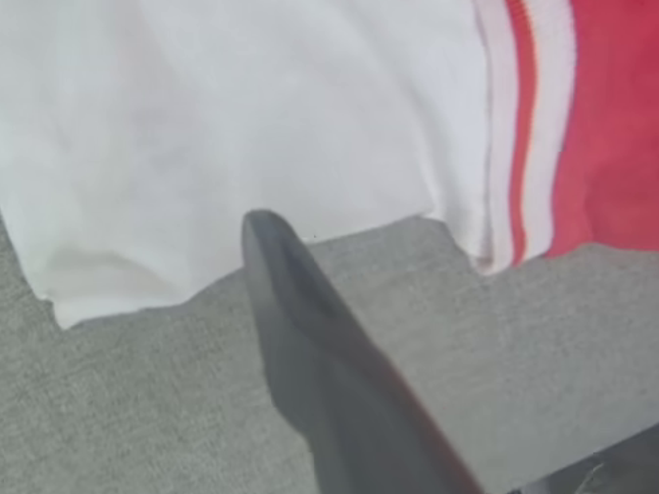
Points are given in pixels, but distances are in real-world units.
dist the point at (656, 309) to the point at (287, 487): 10.5 cm.
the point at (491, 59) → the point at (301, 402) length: 7.8 cm.
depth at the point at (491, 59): 13.0 cm.
